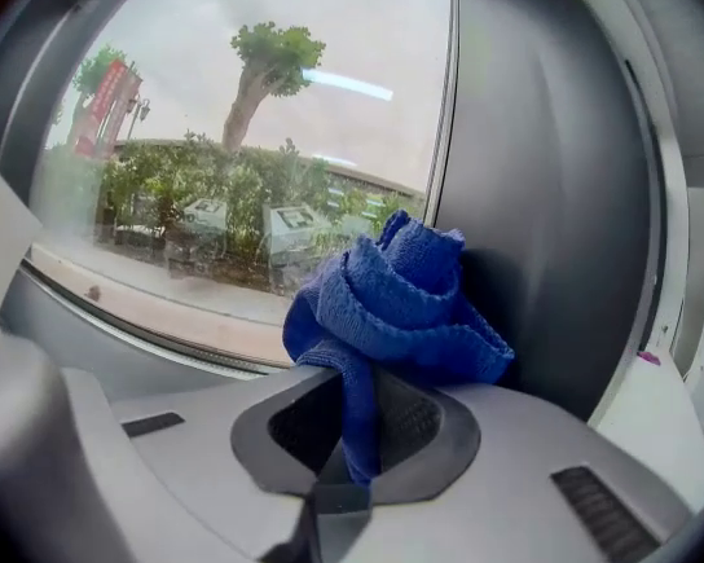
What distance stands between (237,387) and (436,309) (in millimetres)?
86

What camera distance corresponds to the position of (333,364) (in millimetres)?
93

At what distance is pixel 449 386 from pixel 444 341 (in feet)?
0.061

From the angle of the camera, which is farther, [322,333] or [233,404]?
[322,333]

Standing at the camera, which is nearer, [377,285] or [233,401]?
[233,401]

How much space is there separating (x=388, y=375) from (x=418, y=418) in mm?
22

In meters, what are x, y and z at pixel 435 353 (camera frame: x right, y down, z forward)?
(0.035, 0.031, 0.077)

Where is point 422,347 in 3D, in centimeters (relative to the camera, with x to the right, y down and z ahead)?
(2.9, 2.8, 7.8)

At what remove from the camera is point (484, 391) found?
0.200 ft

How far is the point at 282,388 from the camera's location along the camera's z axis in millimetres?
69

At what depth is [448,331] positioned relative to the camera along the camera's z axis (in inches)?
2.87

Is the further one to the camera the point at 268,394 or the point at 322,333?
the point at 322,333

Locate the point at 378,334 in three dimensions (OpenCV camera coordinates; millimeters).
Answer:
(11, 23, 83)

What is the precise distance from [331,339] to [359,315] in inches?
0.96

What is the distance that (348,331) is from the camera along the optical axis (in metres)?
0.089

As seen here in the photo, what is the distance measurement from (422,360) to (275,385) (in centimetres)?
6.2

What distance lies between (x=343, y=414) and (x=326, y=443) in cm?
1.7

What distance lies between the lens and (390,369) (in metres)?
0.086

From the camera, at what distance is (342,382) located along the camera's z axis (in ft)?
0.304

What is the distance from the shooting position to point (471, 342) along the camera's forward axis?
0.070m

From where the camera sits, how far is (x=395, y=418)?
0.083 m
